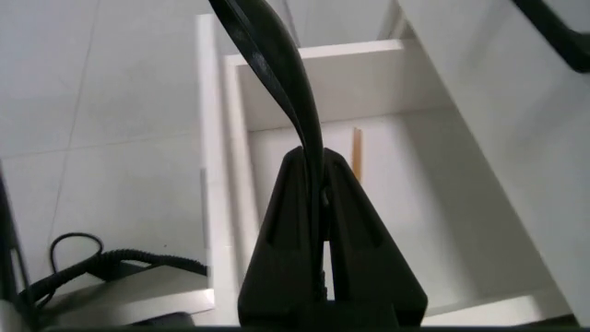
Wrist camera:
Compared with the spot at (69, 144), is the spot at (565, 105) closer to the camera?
Yes

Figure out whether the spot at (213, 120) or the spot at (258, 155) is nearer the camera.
The spot at (213, 120)

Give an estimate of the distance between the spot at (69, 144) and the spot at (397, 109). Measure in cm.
Roughly 93.5 cm

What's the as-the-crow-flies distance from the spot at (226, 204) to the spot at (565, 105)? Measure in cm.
Roughly 23.8 cm

